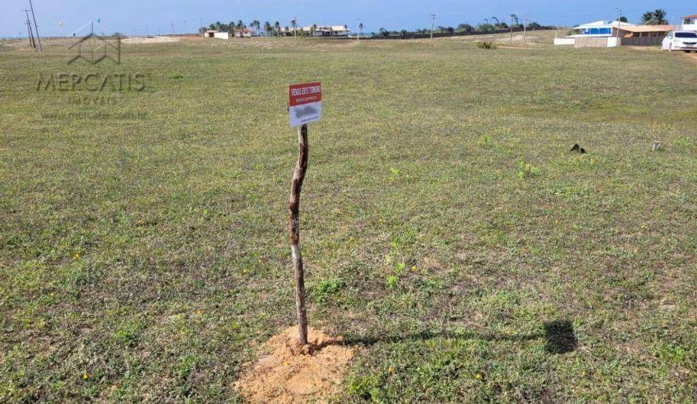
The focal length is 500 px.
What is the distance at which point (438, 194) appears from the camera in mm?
7711

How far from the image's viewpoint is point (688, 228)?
6.33 m

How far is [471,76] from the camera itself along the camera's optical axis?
929 inches

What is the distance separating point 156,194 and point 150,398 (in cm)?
472

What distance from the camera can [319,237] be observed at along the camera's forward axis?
245 inches

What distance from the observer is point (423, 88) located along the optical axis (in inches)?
827

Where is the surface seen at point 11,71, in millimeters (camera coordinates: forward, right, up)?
(23328, -15760, 6135)

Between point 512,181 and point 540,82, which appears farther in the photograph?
point 540,82

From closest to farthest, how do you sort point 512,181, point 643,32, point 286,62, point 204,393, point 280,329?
1. point 204,393
2. point 280,329
3. point 512,181
4. point 286,62
5. point 643,32

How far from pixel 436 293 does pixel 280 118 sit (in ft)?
36.6

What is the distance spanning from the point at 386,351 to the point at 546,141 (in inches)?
354

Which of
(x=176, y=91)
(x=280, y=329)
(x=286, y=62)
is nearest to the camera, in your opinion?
(x=280, y=329)

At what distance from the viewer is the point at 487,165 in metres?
9.38

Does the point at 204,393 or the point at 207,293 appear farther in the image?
the point at 207,293

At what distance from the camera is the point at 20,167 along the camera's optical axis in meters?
9.26

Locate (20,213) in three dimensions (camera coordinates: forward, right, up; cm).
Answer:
(688, -454, -16)

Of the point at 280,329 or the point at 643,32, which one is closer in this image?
the point at 280,329

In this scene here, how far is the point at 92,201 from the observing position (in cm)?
736

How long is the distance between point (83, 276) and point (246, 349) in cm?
226

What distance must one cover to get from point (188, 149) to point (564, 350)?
8.86m

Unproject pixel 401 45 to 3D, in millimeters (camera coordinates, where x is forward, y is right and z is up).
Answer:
(47500, 5094, 14958)

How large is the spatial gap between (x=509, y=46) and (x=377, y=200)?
4526 centimetres

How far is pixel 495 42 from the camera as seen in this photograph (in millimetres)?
55000
